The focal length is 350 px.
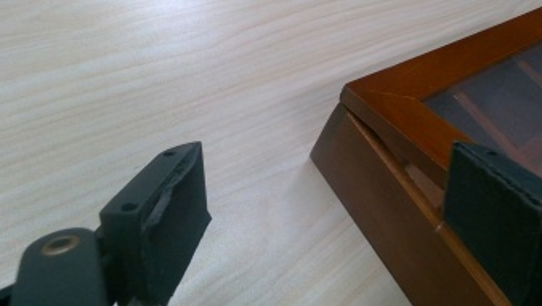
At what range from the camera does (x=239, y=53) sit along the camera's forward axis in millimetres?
235

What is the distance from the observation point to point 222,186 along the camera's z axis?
18.6cm

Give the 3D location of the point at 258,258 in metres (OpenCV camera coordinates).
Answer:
(-0.006, 0.051, 0.171)

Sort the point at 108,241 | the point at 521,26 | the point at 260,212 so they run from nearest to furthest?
the point at 108,241 < the point at 260,212 < the point at 521,26

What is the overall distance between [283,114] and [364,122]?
0.228ft

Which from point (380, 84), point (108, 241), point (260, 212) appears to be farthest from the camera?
point (260, 212)

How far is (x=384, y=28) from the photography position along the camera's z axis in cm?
27.9

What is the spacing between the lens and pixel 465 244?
86 mm

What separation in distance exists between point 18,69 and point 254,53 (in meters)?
0.136

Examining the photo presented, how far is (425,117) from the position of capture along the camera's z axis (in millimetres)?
151

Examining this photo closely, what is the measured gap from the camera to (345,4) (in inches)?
11.20

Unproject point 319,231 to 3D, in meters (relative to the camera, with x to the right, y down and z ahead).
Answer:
(0.026, 0.041, 0.183)

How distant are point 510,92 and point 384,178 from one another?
0.333 ft

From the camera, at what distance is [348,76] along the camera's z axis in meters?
0.244

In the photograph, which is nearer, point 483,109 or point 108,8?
point 483,109

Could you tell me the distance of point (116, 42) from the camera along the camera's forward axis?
0.221 meters

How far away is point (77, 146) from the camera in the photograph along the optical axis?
7.21 inches

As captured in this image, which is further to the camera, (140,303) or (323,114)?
(323,114)

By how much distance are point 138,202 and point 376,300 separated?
0.142m

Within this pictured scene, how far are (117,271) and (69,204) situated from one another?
0.119m

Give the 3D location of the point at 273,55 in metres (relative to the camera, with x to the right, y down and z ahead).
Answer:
(0.002, -0.068, 0.240)

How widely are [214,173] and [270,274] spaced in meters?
0.059

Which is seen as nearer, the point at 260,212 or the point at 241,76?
the point at 260,212
